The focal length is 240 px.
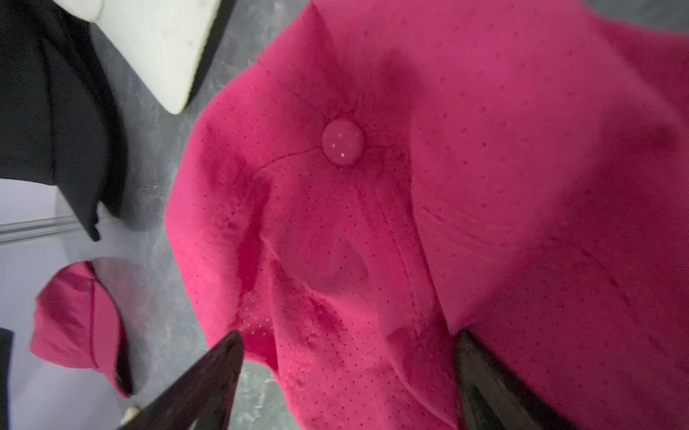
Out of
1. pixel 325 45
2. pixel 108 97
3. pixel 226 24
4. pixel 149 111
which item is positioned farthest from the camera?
pixel 108 97

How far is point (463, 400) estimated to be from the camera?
88mm

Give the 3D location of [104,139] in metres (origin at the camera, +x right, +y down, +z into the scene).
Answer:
(-0.221, -0.059, 0.220)

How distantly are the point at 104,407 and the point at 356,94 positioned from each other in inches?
29.57

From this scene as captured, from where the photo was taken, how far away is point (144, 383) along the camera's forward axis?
35.0 centimetres

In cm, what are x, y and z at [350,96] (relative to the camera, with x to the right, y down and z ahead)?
(0.2, -4.3, 9.9)

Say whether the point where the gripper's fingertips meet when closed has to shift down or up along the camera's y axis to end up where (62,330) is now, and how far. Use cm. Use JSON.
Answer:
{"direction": "down", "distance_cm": 11.4}

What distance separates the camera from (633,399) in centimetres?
6.8

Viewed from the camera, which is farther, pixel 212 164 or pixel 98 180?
pixel 98 180

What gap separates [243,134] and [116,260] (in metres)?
0.359

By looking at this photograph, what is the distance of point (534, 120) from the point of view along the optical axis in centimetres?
7.1

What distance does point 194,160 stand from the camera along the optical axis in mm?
106

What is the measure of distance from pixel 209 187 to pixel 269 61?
5.7cm

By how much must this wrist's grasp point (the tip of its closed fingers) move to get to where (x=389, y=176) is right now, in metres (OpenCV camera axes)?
(0.017, -0.063, 0.005)

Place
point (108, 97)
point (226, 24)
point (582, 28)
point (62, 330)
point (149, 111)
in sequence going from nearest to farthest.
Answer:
point (582, 28) < point (226, 24) < point (149, 111) < point (108, 97) < point (62, 330)

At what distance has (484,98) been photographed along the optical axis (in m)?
0.075

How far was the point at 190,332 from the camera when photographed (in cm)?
23.7

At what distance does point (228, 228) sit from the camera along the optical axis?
0.110 metres

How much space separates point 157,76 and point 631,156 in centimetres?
24.3

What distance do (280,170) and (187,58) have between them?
9.7 centimetres

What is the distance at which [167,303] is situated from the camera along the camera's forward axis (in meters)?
0.256

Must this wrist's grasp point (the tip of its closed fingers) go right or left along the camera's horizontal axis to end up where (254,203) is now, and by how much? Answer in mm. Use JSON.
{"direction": "left", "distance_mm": 42}

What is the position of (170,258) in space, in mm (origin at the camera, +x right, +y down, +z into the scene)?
(-171, 45, 234)

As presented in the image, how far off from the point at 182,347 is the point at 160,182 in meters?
0.162

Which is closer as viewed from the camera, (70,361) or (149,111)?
(149,111)

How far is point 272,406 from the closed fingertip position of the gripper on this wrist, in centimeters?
13.1

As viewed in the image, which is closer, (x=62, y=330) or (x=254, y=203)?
(x=254, y=203)
